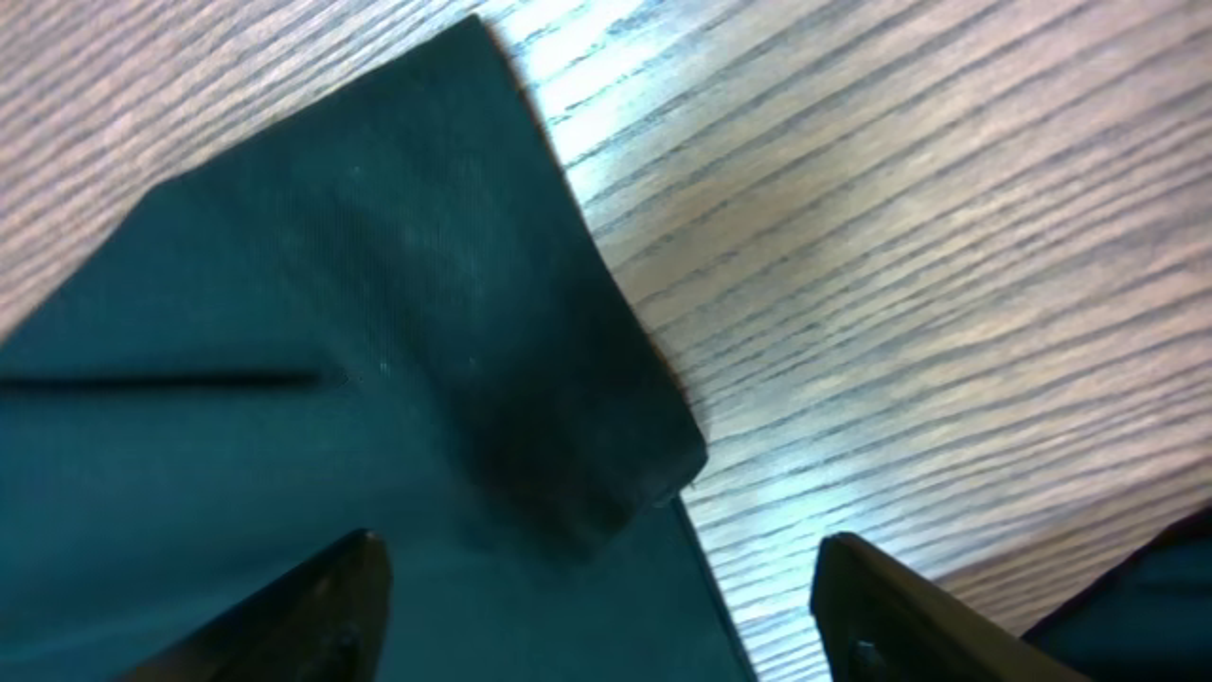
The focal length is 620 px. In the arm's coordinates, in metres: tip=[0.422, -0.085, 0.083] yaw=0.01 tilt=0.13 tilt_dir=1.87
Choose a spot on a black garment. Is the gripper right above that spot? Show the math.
Black garment: at (338, 353)
Going straight down, the gripper lands at: (613, 368)
Offset right in the picture ≈ -0.081 m
Offset up in the picture ≈ 0.003 m
Picture right, in the arm's axes = (cos(yaw), sin(yaw)) = (cos(0.01), sin(0.01)) = (1.000, 0.010)
Picture up, in the arm's axes = (-sin(yaw), cos(yaw)) = (-0.010, 1.000)
Move = offset right × picture right + offset up × picture up = -0.081 × (1.000, 0.010) + 0.003 × (-0.010, 1.000) = (-0.081, 0.002) m
New position = tip + move = (0.422, -0.085) + (-0.081, 0.002) = (0.341, -0.083) m
Distance to move = √((-0.081)² + 0.002²) = 0.081 m
Lined up (within 0.02 m)? 0.081 ≥ 0.02, so no
